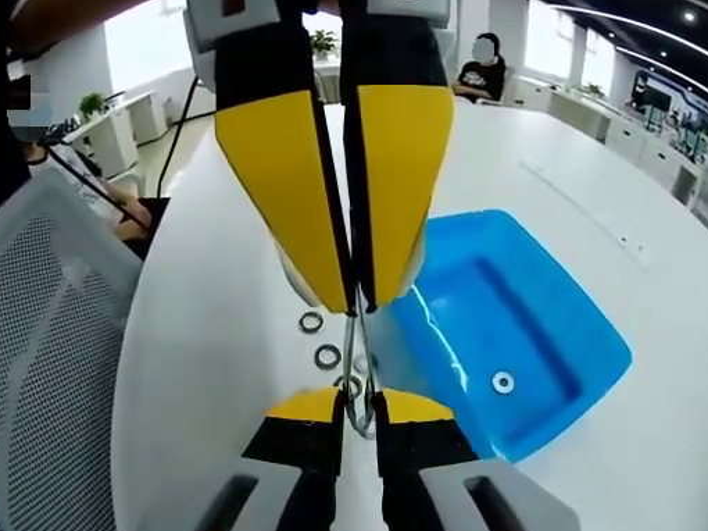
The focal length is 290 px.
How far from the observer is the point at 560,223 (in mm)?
306

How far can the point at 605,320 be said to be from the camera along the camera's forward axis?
0.136 meters

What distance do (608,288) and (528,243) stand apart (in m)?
0.140

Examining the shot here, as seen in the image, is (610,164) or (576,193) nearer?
(576,193)

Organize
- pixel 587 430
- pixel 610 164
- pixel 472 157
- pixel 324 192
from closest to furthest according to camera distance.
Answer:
pixel 324 192 → pixel 587 430 → pixel 472 157 → pixel 610 164

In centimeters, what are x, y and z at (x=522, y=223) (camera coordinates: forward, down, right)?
(30.2, -4.9, 19.7)

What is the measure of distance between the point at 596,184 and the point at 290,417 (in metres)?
0.607

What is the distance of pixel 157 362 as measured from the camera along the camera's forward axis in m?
0.179

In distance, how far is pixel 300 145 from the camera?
0.054 m

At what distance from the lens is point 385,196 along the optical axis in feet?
0.191

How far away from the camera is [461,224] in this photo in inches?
8.67

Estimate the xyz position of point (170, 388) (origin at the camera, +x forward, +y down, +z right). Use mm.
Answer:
(165, 87, -130)

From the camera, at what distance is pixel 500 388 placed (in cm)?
16.3

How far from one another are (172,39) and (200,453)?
483.7 cm

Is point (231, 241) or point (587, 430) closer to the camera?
point (587, 430)

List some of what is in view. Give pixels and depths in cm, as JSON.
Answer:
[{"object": "single washer", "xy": [503, 381], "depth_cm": 16.8}]

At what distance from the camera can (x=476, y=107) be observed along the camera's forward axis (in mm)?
751

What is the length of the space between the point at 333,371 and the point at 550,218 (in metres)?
0.319
